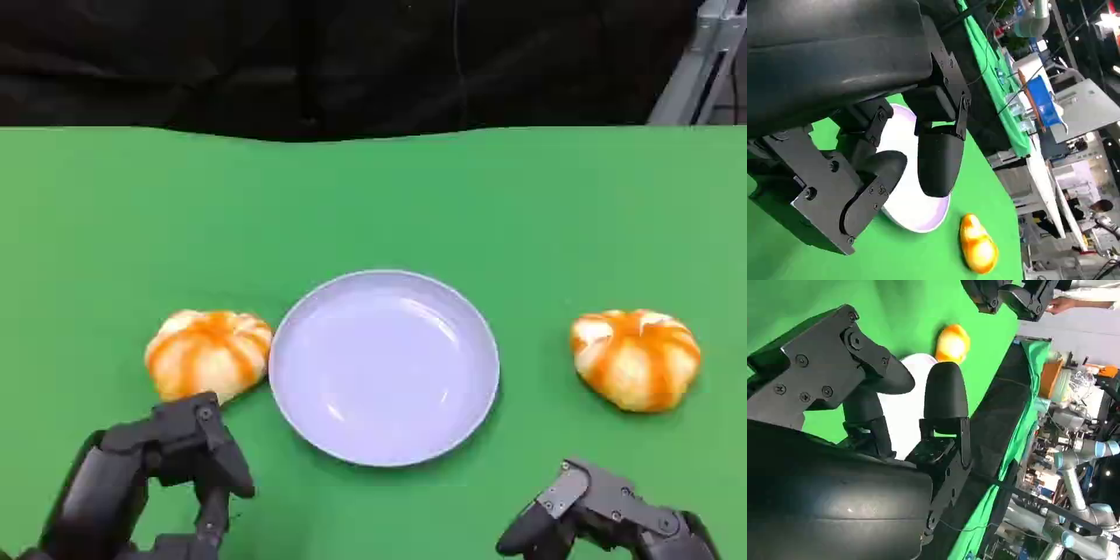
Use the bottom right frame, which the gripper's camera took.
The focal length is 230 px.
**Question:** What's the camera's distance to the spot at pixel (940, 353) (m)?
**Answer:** 0.368 m

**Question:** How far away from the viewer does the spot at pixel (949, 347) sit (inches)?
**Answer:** 14.2 in

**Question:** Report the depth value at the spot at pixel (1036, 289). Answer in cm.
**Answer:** 22.0 cm

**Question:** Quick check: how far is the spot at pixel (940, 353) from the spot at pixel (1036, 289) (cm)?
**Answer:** 17.5 cm

